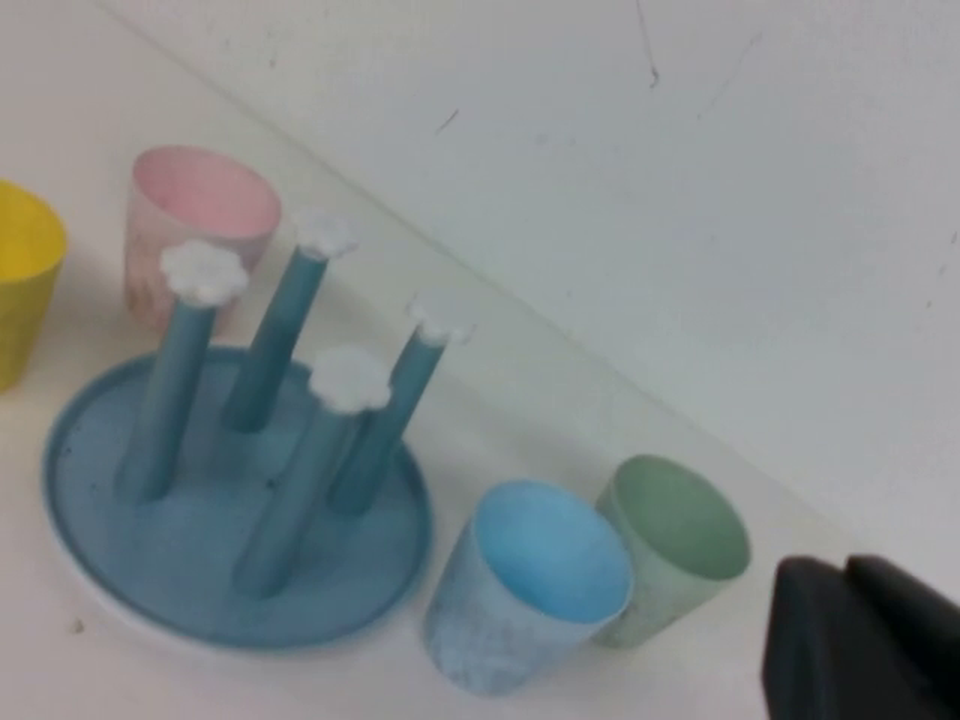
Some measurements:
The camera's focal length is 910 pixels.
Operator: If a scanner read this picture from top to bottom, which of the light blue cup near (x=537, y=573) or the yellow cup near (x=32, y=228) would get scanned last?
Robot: The light blue cup
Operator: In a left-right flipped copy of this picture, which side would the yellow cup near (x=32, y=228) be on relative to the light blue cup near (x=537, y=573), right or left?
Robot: Right
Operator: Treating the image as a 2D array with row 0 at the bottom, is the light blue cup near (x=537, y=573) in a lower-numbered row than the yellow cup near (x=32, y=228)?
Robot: Yes
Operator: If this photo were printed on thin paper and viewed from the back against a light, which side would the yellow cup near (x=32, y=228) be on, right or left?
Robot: Right
